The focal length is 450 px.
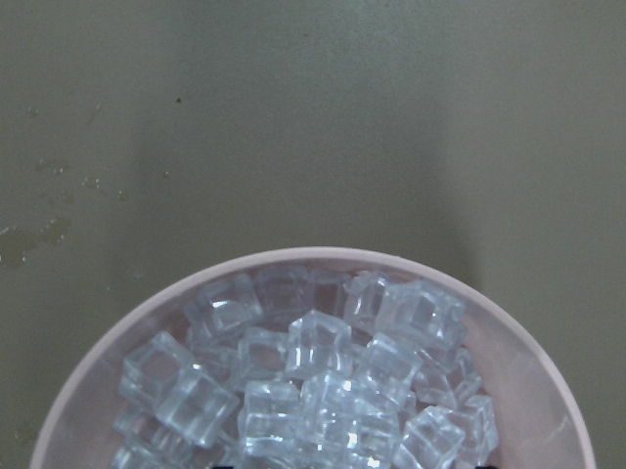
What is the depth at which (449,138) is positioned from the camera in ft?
0.810

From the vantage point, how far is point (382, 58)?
24.1 centimetres

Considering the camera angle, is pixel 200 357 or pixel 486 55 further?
pixel 486 55

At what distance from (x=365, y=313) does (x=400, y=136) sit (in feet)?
0.354

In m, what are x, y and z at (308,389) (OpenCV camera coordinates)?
(-0.002, 0.067, 0.193)

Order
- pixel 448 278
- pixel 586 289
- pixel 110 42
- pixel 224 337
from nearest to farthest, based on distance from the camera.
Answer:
pixel 448 278 → pixel 224 337 → pixel 110 42 → pixel 586 289

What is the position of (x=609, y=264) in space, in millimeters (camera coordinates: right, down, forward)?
(169, 18, 258)

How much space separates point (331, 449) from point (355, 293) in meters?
0.064

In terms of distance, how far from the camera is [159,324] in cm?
18.9

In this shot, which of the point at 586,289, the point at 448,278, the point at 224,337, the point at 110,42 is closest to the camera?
the point at 448,278

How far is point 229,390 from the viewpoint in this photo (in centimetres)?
19.4

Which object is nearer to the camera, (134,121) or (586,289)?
(134,121)

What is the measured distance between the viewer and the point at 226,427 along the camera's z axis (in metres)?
0.193

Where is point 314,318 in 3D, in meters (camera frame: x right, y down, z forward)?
(0.000, 0.036, 0.193)

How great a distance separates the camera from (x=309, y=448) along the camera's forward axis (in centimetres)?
18.1

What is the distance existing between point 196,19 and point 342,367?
0.619 ft

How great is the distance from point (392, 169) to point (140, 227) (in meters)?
0.140

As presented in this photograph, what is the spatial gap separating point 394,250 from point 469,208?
0.155 ft

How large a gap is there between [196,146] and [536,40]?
19.2 cm

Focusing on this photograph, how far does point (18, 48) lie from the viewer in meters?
0.231

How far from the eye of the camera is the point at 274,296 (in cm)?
19.2

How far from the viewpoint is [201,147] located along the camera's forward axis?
241 millimetres
